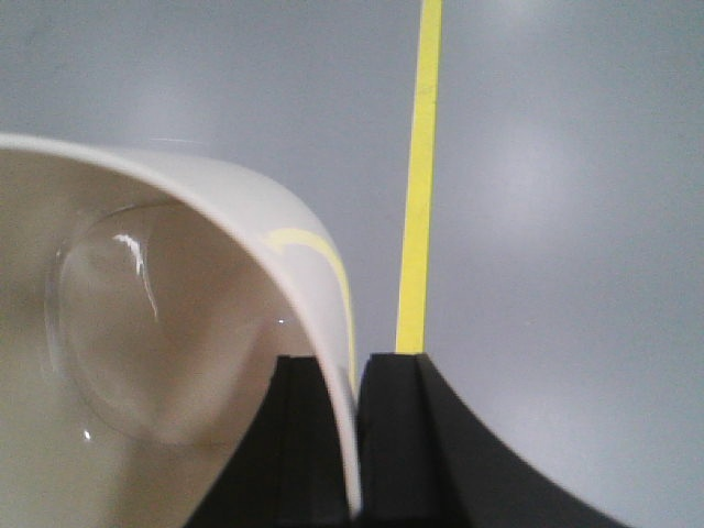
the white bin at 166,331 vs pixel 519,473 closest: pixel 519,473
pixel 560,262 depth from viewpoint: 1203 millimeters
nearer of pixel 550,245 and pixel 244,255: pixel 244,255
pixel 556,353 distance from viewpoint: 1179 millimeters
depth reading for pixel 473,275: 1195 millimeters
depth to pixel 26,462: 186 millimeters
